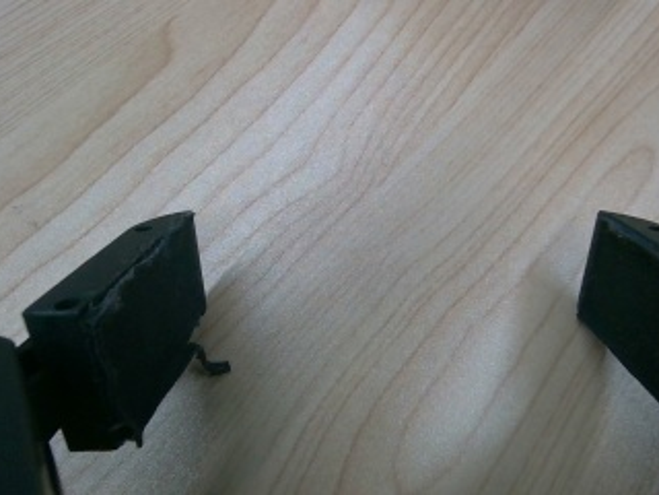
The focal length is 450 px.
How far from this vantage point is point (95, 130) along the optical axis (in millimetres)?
123

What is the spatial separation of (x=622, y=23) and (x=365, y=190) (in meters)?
0.099

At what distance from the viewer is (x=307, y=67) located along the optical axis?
5.06 inches

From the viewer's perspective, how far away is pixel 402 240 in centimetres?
10.5

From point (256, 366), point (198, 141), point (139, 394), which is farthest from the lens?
point (198, 141)

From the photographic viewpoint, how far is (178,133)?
0.398 feet

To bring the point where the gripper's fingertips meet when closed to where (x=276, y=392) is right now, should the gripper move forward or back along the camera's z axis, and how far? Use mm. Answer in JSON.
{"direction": "back", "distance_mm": 18}

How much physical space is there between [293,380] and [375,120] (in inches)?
2.75

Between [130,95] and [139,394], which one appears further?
[130,95]

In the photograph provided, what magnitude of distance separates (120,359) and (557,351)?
0.273ft

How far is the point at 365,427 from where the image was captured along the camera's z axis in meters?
0.089

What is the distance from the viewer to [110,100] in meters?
0.127

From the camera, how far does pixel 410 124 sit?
0.388 ft

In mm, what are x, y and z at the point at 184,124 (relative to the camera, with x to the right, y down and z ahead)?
(-39, -33, 122)

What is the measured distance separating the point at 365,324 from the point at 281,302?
0.019 m

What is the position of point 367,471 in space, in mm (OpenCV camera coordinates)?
(7, 43, 86)

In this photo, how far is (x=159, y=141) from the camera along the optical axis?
121 mm

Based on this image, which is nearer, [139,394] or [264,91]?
[139,394]

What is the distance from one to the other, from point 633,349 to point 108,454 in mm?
99

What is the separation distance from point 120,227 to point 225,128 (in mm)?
37

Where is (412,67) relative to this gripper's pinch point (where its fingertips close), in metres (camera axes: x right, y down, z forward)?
(0.006, -0.054, 0.016)

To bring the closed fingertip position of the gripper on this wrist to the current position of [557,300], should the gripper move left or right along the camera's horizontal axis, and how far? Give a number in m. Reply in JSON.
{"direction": "right", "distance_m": 0.033}

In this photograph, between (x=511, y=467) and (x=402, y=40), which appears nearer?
(x=511, y=467)

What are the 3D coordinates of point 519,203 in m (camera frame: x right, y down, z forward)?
(0.047, -0.011, 0.107)

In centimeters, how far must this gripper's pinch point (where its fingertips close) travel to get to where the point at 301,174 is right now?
3.2

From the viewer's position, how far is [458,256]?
0.102m

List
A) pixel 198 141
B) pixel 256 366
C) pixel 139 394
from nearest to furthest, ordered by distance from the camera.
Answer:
pixel 139 394, pixel 256 366, pixel 198 141
